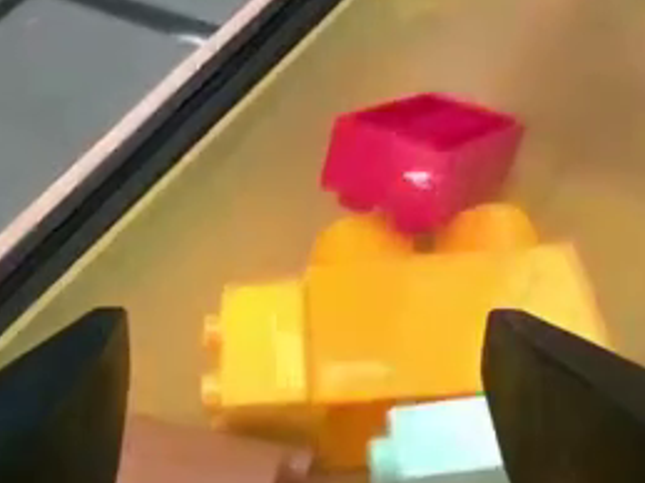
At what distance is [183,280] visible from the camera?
191 mm

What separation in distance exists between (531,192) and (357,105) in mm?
60

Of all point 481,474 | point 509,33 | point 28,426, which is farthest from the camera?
point 509,33

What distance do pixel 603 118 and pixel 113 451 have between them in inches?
7.18

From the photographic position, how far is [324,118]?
21.6 centimetres

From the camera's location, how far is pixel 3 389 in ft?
0.253

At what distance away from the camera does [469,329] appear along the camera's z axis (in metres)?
0.180

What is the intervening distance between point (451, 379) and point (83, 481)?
0.104 meters

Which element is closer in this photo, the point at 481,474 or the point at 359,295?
the point at 481,474

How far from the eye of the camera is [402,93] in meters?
0.241

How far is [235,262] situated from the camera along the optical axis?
0.203m

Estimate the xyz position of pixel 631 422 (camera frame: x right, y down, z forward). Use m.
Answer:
(0.028, 0.016, 0.077)

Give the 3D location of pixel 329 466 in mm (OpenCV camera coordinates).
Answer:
(1, 51, 185)

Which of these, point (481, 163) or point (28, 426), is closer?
point (28, 426)

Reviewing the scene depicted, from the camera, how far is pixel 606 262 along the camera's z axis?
23.0cm

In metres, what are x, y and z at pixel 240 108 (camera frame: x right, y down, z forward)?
(-0.020, -0.032, 0.191)

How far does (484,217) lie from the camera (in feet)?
0.675

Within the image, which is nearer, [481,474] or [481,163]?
[481,474]

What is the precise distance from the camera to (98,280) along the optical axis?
17.1 cm

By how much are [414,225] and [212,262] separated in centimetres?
5.0

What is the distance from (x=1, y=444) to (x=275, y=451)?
10.5cm

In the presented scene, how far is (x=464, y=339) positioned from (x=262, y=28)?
15.2 cm

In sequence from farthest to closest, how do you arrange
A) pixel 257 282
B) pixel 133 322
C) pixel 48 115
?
pixel 48 115 > pixel 257 282 > pixel 133 322
